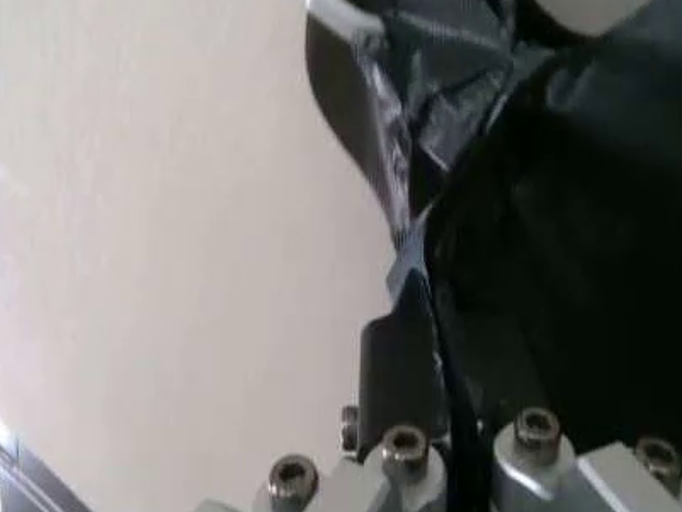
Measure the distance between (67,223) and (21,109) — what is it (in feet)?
0.193

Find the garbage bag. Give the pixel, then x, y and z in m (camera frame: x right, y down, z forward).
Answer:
(652, 237), at (0.081, -0.004, 0.139)

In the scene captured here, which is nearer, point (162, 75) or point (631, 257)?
point (631, 257)

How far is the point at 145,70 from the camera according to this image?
26.1 centimetres

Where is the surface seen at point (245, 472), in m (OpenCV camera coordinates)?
(-0.069, 0.117, 0.398)

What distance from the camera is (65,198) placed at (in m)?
0.347

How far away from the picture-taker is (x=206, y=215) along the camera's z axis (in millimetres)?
287

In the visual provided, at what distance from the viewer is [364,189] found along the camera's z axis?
0.742 feet

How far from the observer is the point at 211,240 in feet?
0.963

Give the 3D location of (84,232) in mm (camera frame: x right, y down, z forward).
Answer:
(-161, -11, 355)

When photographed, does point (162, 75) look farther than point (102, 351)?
No

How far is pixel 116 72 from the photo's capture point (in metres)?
0.271

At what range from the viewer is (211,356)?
347 millimetres

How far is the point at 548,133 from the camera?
0.463 feet

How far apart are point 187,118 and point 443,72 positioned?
15.8 centimetres

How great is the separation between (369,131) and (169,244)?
196 mm

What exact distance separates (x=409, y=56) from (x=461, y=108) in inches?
0.65

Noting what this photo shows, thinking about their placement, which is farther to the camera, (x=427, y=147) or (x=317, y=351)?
(x=317, y=351)
